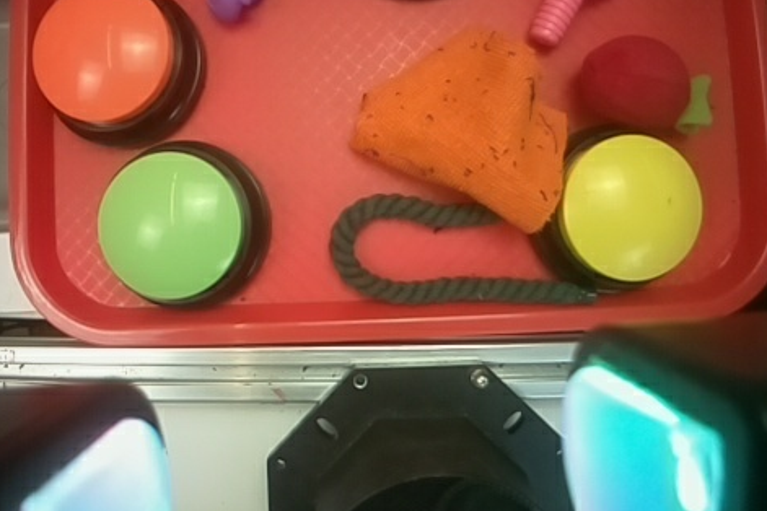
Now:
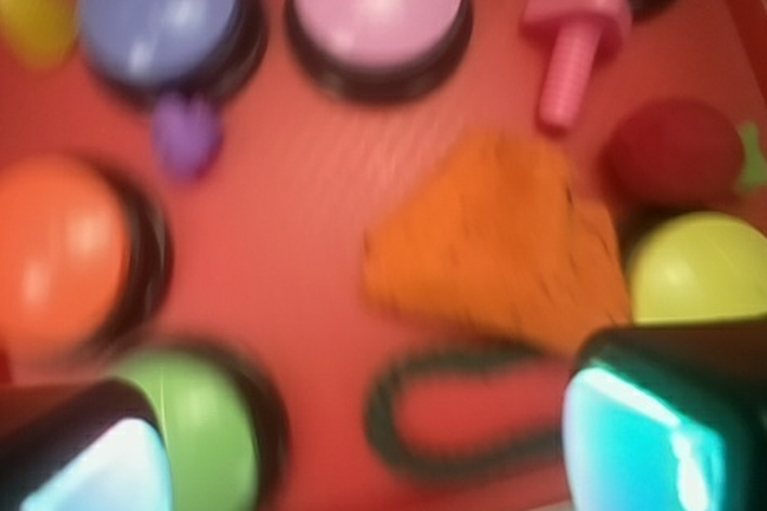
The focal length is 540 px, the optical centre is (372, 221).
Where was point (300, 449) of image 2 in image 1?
[275, 257]
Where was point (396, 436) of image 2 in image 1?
[353, 263]
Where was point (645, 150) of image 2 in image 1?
[607, 73]
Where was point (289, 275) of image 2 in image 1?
[295, 118]
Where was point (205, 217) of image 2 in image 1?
[237, 57]
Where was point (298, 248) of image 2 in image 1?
[307, 97]
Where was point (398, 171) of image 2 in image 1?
[402, 52]
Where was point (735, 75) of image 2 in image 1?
[708, 36]
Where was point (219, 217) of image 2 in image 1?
[247, 59]
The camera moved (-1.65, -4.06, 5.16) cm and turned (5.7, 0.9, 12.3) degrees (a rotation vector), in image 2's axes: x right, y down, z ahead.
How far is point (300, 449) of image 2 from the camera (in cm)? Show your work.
Match in image 1: (275, 257)
Lens distortion: small
Corrected for the turn = (275, 257) rotated by (-5.7, -0.9, -12.3) degrees = (281, 332)
Shift in y = 332 - 449 = -117 px
Pixels from centre = 332 - 221 = 111 px
Depth = (focal length * move down - pixels from centre * move ahead) / shift = (540 * (-4.06) - 111 * 5.16) / (-117) = (-2192.4 - 572.76) / (-117) = -2765.16 / (-117) = 23.6 cm
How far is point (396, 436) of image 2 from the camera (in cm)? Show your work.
Match in image 1: (353, 263)
Lens distortion: small
Corrected for the turn = (353, 263) rotated by (-5.7, -0.9, -12.3) degrees = (360, 321)
Shift in y = 321 - 436 = -115 px
Pixels from centre = 321 - 221 = 100 px
Depth = (focal length * move down - pixels from centre * move ahead) / shift = (540 * (-4.06) - 100 * 5.16) / (-115) = (-2192.4 - 516) / (-115) = -2708.4 / (-115) = 23.6 cm
